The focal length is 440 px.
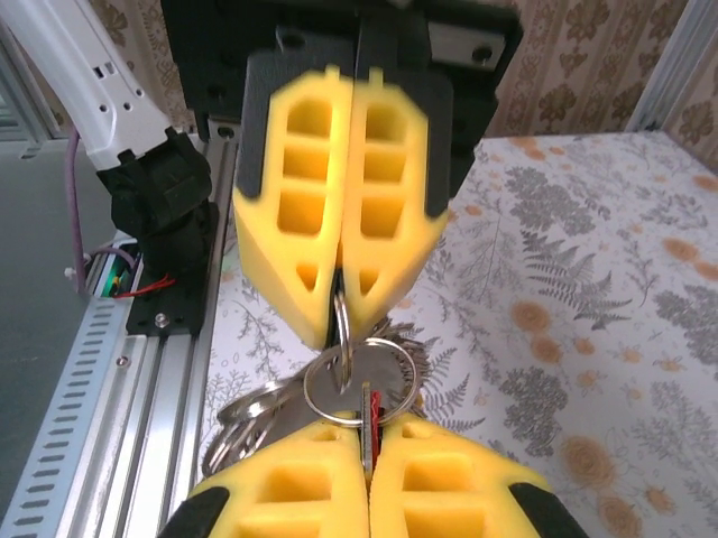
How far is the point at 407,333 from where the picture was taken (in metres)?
0.433

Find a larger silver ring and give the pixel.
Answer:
(360, 382)

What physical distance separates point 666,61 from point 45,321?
3.154 ft

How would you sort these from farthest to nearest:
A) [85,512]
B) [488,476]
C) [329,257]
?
[85,512] → [329,257] → [488,476]

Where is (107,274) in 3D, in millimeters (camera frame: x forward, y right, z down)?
(483, -283, 6)

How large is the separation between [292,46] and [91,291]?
0.449 metres

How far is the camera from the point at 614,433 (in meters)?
0.366

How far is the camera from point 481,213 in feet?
1.868

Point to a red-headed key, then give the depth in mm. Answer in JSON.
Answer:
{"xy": [366, 405], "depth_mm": 86}

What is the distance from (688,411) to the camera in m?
0.381

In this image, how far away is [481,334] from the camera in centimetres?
43.5

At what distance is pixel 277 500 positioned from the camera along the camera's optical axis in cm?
7.0

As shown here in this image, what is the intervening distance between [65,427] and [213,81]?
356mm

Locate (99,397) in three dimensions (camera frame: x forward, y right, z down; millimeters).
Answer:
(379, -230, 113)

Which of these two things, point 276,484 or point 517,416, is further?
point 517,416

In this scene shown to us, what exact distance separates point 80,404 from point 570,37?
0.812 meters

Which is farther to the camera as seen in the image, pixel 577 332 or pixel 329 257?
pixel 577 332

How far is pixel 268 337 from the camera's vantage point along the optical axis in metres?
0.427

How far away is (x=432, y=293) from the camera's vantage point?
472 mm
